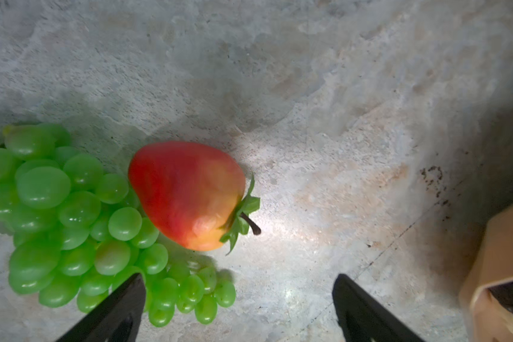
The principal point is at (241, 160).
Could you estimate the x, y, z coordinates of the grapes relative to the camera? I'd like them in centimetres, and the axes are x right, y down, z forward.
(-8.2, 2.8, 10.4)

